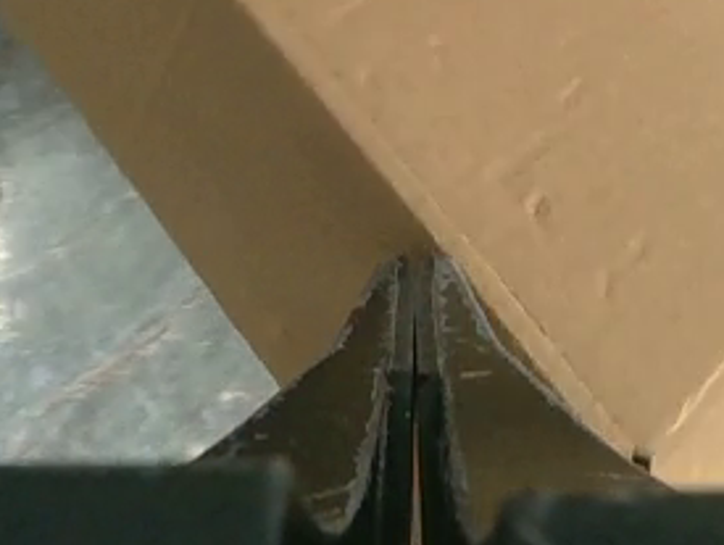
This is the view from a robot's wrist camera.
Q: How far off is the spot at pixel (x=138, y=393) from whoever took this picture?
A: ~0.304 meters
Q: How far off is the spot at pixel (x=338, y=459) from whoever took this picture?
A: ~0.077 meters
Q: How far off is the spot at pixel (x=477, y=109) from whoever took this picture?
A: ~0.161 meters
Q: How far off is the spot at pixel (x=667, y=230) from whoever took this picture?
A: ~0.167 meters
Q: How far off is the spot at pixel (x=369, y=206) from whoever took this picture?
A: ~0.153 meters
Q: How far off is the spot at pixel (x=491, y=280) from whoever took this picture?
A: ~0.148 meters
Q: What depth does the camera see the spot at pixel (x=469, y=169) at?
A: ~0.155 meters
